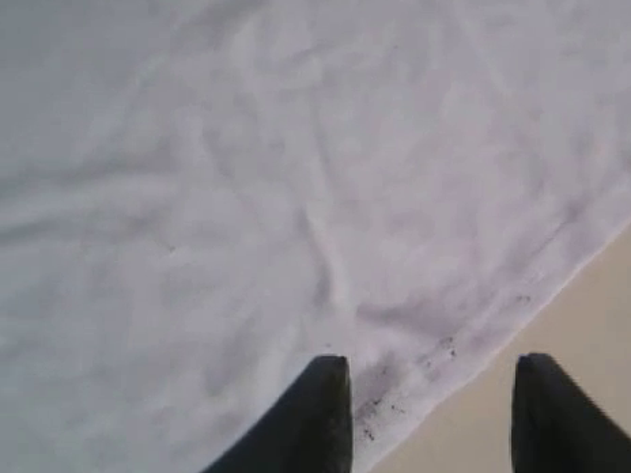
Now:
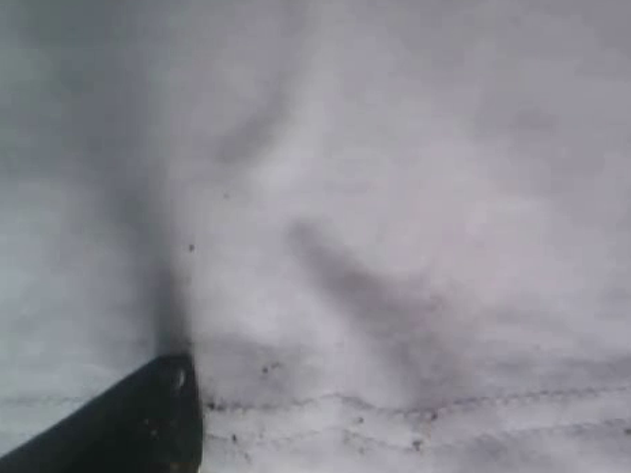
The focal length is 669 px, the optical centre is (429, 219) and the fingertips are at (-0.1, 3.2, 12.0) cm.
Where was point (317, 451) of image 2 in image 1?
[421, 390]
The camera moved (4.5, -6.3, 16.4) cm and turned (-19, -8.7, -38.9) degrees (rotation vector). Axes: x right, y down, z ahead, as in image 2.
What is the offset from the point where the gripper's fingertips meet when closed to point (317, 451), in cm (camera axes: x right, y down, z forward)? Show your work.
Same point in image 1: (421, 390)
Lens distortion: small
Without the rotation = (421, 390) rotated by (19, 8.7, 38.9) degrees = (484, 172)
Shift in y = 172 − 451 = -279 px
Pixels from centre = 172 − 219 = -47 px
Depth = (focal length × move down − pixels from centre × move ahead) ÷ shift = (669 × (-6.3) − (-47) × 16.4) ÷ (-279) = (-4214.7 − (-770.8)) ÷ (-279) = -3443.9 ÷ (-279) = 12.3 cm
Right of the camera = (x − centre x) × depth ÷ focal length = (317 − 429) × 12.3 ÷ 669 = -2.1 cm
Down from the camera = (y − centre y) × depth ÷ focal length = (451 − 219) × 12.3 ÷ 669 = 4.3 cm
From the fingertips = (right, down, depth) − fingertips = (-2.1, 4.3, 12.3) − (-0.1, 3.2, 12.0) = (-2.0, 1.1, 0.3) cm
Between the fingers? maybe
